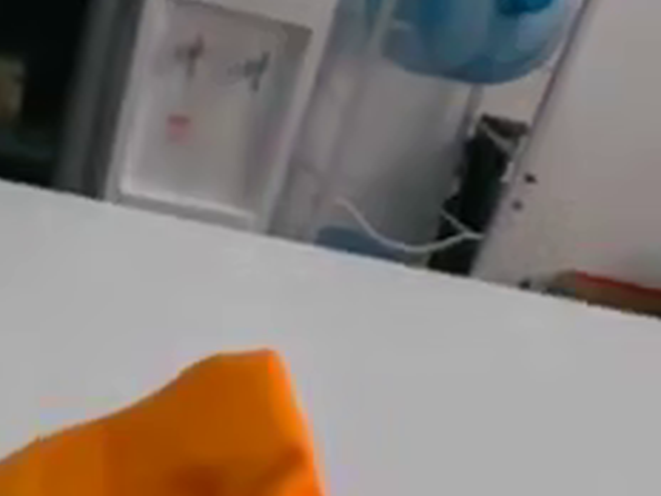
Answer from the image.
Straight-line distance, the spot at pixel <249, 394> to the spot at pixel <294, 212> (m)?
1.675
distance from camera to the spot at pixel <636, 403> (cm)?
56.8
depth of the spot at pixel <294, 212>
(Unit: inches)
76.4
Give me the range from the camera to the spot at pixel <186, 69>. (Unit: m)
1.474
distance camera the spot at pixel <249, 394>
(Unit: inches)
10.6
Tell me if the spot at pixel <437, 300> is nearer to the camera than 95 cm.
yep
